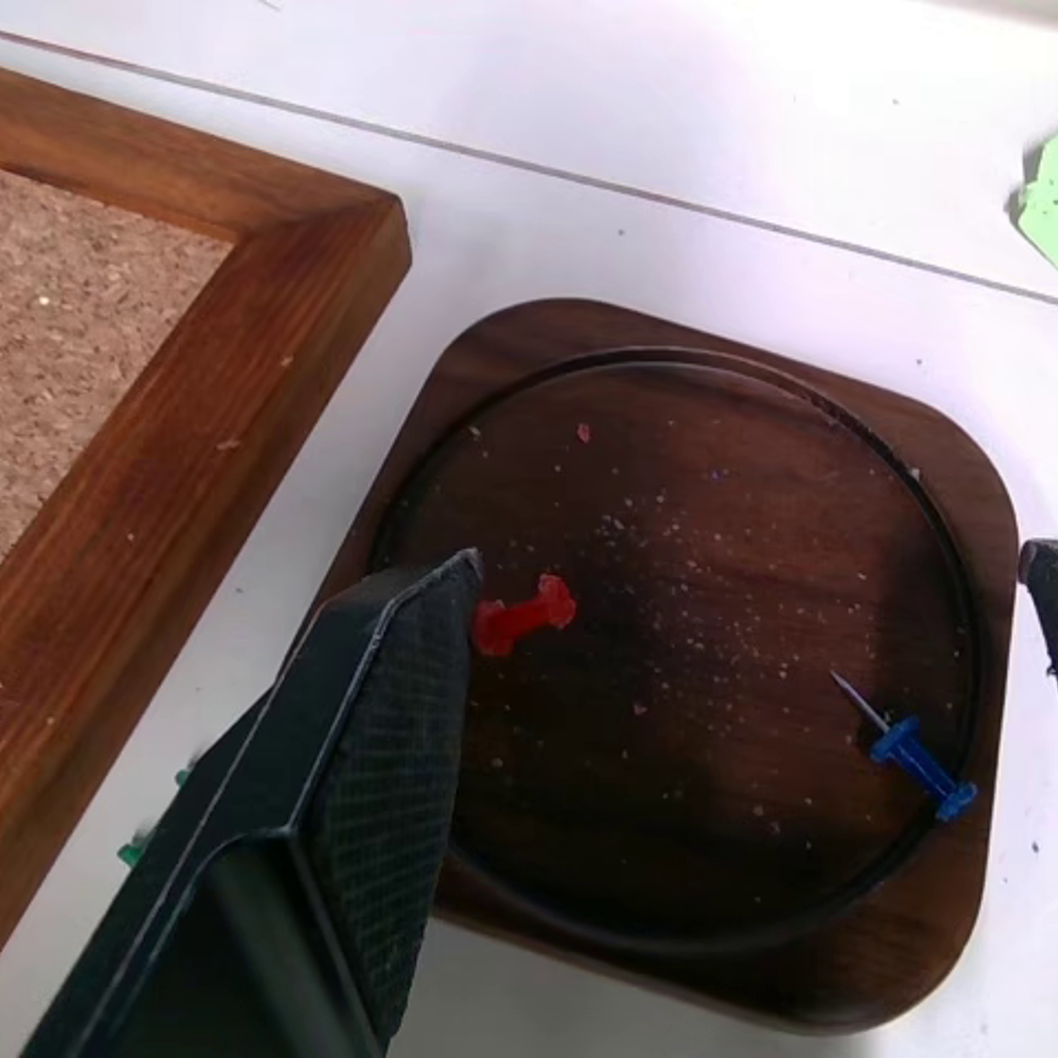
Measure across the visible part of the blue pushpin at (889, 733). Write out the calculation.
Actual span ≈ 2.4 cm
Edges: (830, 674), (965, 808)
Span in pixels = √((965 - 830)² + (808 - 674)²) = 190 px
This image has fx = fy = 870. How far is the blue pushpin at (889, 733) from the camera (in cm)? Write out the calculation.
Depth = focal length × actual span / span in pixels = 870 × 2.4 / 190 = 11.0 cm
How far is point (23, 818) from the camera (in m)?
0.10
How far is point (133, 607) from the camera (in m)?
0.11
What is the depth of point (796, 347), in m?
0.16
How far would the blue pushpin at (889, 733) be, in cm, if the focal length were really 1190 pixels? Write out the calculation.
Depth = focal length × actual span / span in pixels = 1190 × 2.4 / 190 = 15.0 cm
